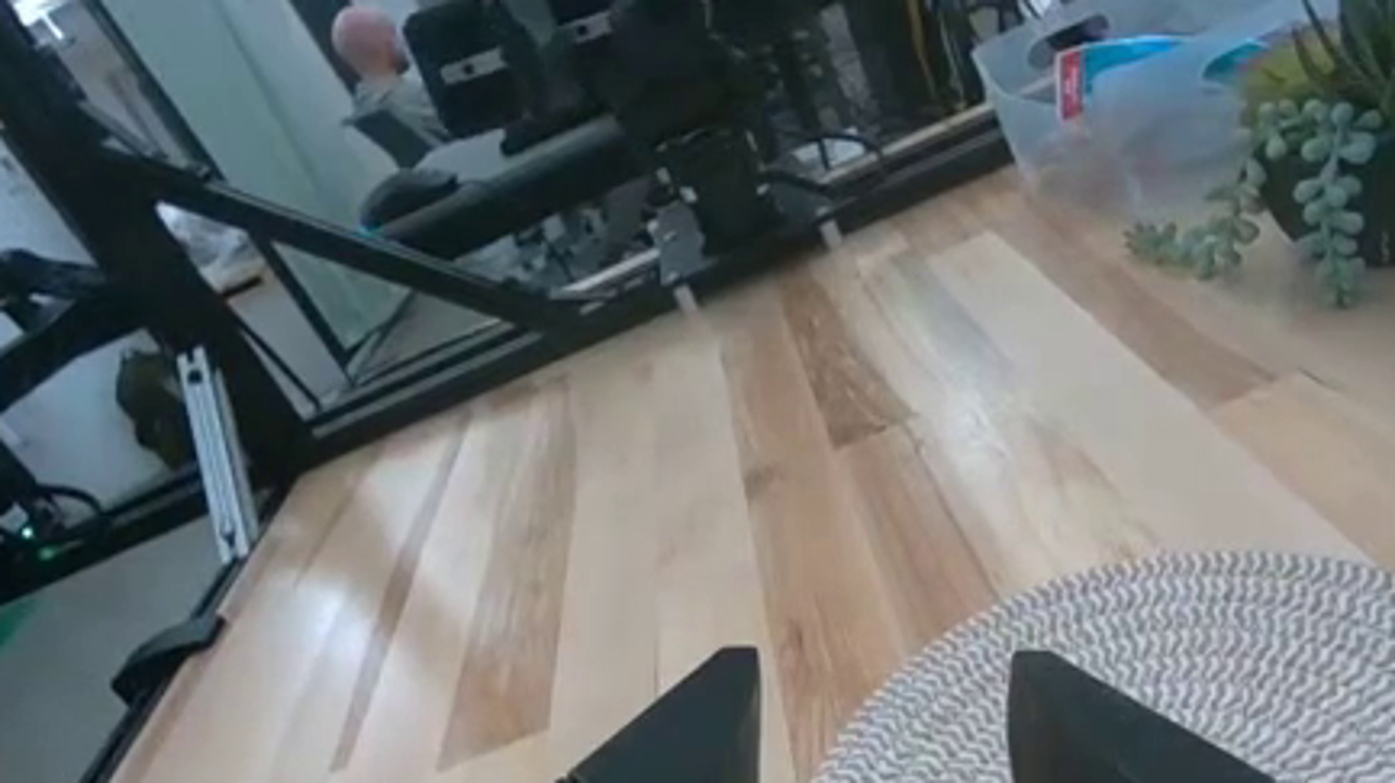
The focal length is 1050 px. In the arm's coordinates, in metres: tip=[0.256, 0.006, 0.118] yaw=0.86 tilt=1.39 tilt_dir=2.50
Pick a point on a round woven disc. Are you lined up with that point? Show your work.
Round woven disc: pixel (1351, 678)
Spot straight below the gripper: below the image
Offset right in the image ≈ 0.085 m
Offset up in the image ≈ 0.109 m
Image right, in the arm's axes = (cos(yaw), sin(yaw)) = (cos(0.86), sin(0.86)) = (0.652, 0.758)
Image up, in the arm's axes = (-sin(yaw), cos(yaw)) = (-0.758, 0.652)
Move = offset right × image right + offset up × image up = 0.085 × (0.652, 0.758) + 0.109 × (-0.758, 0.652) = (-0.027, 0.135) m
Goal = tip + move = (0.256, 0.006) + (-0.027, 0.135) = (0.229, 0.141) m
Distance to move = √((-0.027)² + 0.135²) = 0.138 m
Lined up (within 0.02 m)? 0.138 ≥ 0.02, so no
